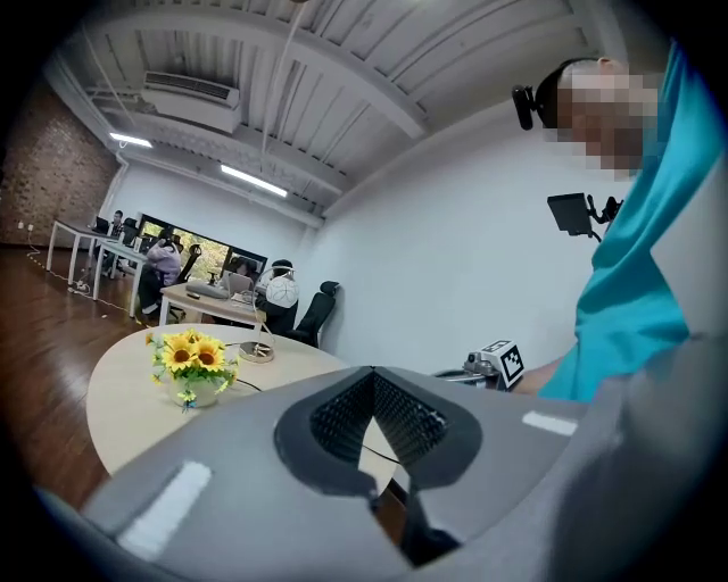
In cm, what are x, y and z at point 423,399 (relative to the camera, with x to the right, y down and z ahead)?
(2.5, 4.9, 6.3)

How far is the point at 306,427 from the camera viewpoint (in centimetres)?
4.8

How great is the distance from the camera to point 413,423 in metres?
0.064

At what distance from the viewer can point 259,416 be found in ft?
0.167

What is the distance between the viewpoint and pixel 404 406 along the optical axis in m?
0.070

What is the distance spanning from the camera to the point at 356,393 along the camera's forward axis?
82 mm

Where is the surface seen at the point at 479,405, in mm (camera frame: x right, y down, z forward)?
(48, 51, 56)

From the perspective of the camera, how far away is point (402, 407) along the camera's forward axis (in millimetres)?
72

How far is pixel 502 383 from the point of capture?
220 millimetres

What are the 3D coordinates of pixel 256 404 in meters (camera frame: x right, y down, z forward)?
(-0.047, 0.052, 0.058)

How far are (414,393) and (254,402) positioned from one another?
0.235 ft

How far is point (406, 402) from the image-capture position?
0.226 feet

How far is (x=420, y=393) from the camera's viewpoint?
68 mm
